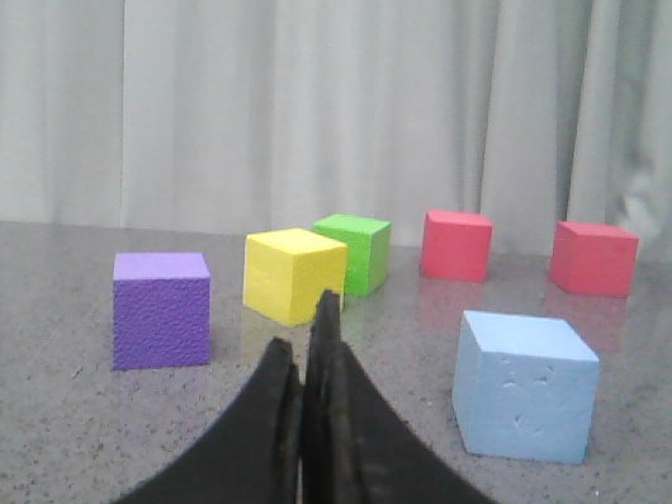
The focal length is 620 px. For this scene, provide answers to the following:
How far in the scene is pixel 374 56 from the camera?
725mm

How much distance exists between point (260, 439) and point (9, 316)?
1.483 feet

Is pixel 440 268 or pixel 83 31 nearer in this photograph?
pixel 440 268

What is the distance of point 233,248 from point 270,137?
145 mm

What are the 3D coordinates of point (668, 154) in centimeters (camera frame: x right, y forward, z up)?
(40.0, 76.7, 11.8)

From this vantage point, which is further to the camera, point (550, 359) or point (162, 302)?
point (162, 302)

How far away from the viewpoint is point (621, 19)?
29.14 inches

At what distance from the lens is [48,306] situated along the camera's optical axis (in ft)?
1.61

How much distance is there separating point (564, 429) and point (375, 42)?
51.8 cm

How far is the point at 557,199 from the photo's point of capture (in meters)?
0.78

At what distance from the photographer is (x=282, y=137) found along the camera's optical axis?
74.9cm

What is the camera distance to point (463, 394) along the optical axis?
0.36 metres

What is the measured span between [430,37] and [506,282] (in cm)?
29.3

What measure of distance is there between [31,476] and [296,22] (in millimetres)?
577

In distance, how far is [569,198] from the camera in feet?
2.55

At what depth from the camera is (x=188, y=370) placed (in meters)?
0.40

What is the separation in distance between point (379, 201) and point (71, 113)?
38.3 centimetres

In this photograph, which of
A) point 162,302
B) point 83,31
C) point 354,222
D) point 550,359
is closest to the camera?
point 550,359

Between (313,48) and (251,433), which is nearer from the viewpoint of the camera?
(251,433)

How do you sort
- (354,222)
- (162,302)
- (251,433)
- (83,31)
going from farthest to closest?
(83,31) → (354,222) → (162,302) → (251,433)

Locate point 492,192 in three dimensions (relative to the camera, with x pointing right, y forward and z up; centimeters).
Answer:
(19.0, 76.2, 7.2)

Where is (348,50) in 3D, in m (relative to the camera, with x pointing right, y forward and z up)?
(0.014, 0.725, 0.235)

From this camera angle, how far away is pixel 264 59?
2.384ft
